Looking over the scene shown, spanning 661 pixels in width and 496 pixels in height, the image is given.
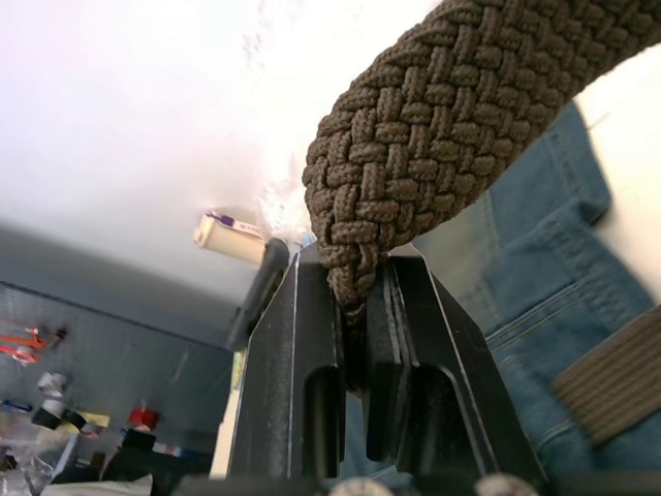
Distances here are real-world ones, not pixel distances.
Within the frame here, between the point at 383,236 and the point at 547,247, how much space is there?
0.681 feet

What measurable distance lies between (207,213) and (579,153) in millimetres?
737

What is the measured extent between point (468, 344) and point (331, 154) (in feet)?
0.128

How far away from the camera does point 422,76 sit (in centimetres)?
6.9

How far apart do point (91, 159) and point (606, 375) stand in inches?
35.60

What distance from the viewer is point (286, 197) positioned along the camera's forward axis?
0.799 meters

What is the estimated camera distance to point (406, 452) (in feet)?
0.211

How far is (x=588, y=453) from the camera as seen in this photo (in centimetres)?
18.5

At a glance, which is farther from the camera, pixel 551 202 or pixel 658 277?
pixel 551 202

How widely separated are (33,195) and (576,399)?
1.051m

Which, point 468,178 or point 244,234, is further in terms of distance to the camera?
point 244,234

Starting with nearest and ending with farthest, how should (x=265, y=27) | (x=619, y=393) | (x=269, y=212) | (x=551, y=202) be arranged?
1. (x=619, y=393)
2. (x=551, y=202)
3. (x=265, y=27)
4. (x=269, y=212)

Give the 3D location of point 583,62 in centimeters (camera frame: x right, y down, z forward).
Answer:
(4.9, -3.5, 7.7)

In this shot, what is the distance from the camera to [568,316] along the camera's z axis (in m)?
0.214

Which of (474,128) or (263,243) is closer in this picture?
(474,128)

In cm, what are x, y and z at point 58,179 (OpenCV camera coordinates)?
(-57.7, -14.1, 84.3)

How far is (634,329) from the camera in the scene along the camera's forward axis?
18.4 cm

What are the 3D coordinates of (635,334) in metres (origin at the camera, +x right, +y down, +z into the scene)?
(0.141, 0.041, 0.183)

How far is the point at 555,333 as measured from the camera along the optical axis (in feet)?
0.714

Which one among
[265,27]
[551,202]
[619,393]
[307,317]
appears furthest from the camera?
[265,27]

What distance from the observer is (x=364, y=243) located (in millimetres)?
69

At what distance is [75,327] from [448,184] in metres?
1.210

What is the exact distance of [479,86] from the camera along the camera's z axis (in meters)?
0.070
